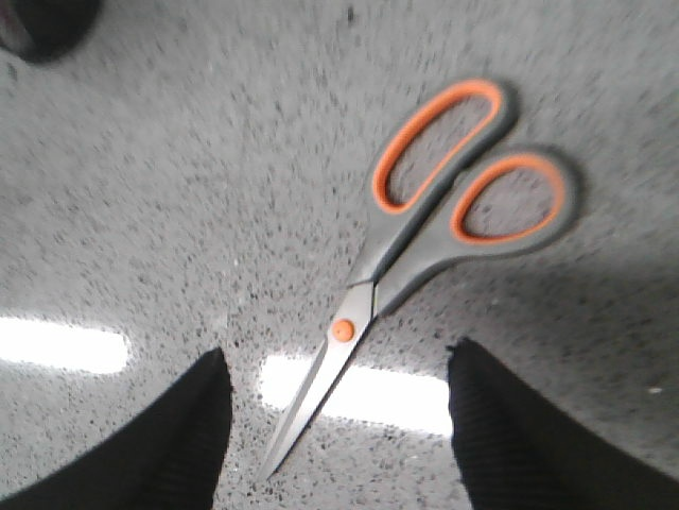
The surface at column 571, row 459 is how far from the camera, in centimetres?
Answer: Roughly 7.0 cm
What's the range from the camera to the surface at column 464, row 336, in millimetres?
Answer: Roughly 211 mm
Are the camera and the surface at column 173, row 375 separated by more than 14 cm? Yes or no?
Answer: Yes
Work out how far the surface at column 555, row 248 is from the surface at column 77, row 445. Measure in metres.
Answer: Roughly 0.264 m
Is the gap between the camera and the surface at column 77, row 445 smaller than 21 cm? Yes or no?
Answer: No
